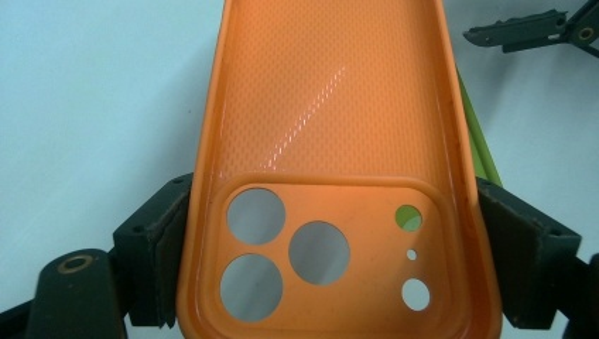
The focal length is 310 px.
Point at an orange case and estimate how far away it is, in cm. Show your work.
Pixel: (335, 130)
Edges: (197, 168), (472, 168)
Size in pixels = 472 - 197 = 275 px
True size ≈ 7.4 cm
Distance = focal length * true size / size in pixels = 310 * 7.4 / 275 = 8.3 cm
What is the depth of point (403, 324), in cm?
7.5
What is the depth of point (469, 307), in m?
0.07
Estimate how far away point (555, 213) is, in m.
0.17
